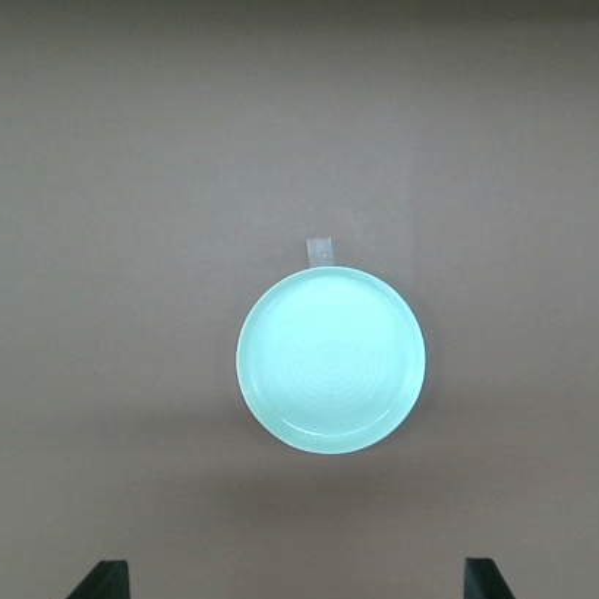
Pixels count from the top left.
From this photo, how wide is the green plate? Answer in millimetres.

roughly 187 mm

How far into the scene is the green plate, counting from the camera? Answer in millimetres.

I'd say 571 mm.

